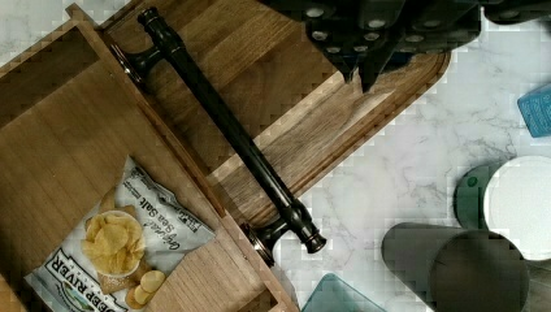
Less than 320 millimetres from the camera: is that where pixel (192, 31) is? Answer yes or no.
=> No.
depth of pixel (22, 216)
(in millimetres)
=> Around 448 millimetres.
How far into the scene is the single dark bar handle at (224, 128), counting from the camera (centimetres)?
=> Around 42.7 centimetres.
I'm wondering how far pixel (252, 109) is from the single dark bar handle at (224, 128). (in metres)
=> Around 0.073 metres.
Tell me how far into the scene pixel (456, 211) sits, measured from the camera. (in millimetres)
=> Around 501 millimetres.
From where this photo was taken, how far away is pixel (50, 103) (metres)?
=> Around 0.457 metres.
